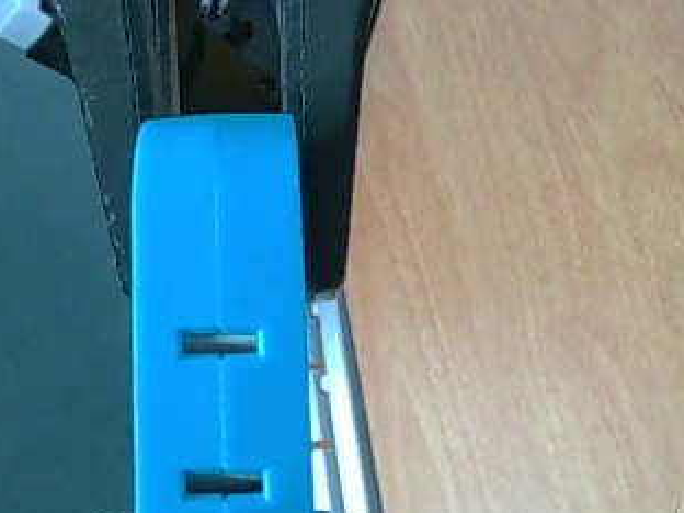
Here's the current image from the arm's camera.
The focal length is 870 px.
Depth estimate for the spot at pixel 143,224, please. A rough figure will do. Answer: About 0.08 m.
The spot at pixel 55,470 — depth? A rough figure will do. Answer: About 0.49 m.
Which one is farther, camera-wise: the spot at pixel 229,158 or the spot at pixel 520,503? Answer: The spot at pixel 520,503.
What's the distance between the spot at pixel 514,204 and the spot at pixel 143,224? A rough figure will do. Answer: About 0.33 m.
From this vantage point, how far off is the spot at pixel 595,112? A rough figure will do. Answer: About 0.39 m.
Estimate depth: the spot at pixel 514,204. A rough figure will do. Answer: About 0.40 m.
